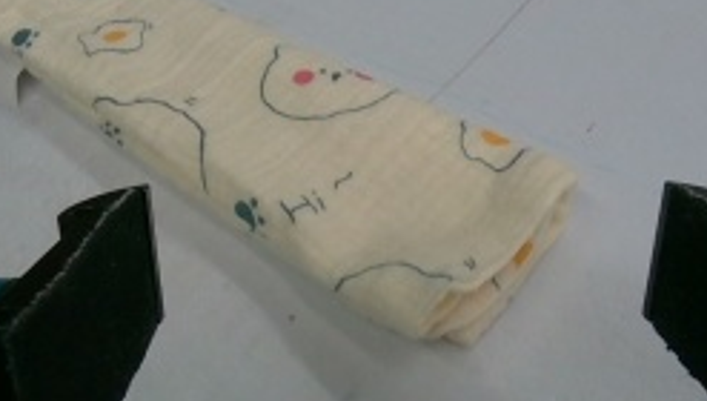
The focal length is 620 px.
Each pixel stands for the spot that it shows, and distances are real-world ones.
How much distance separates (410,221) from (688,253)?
9.7 centimetres

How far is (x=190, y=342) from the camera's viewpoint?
198mm

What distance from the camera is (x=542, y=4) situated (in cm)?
25.6

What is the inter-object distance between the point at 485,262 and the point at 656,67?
0.11 meters

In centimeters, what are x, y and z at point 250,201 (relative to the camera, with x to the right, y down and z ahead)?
(-3.2, 0.0, 19.5)

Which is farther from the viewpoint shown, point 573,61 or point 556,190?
point 573,61

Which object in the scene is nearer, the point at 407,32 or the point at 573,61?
the point at 573,61

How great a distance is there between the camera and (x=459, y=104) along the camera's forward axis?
0.23 m

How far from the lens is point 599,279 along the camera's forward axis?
0.18m

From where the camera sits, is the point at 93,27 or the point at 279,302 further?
the point at 93,27

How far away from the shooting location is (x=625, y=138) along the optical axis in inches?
8.24

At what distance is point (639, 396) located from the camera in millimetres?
162

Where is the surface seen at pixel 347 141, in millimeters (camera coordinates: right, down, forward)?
(-2, -19, 205)

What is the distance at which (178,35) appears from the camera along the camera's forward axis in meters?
0.26

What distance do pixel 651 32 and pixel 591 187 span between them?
0.251 ft

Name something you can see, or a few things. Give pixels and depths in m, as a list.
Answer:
- cloth (276, 164): 0.202 m

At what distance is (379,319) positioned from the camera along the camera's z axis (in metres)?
0.17

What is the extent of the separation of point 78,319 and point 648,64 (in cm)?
21.5
